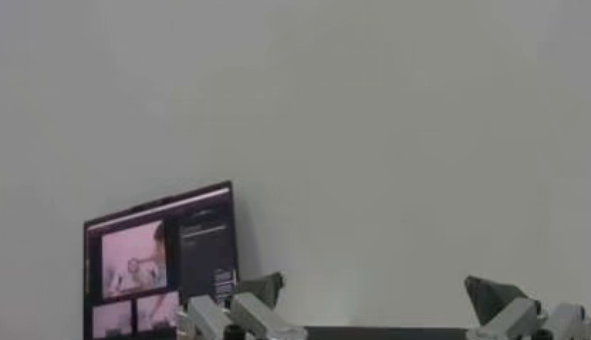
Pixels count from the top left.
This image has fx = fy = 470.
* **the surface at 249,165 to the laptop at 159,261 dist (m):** 0.253
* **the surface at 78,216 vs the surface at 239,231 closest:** surface at 239,231
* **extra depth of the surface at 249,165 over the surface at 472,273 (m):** 0.213
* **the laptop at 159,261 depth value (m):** 0.929
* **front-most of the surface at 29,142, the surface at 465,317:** surface at 465,317
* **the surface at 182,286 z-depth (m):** 0.890
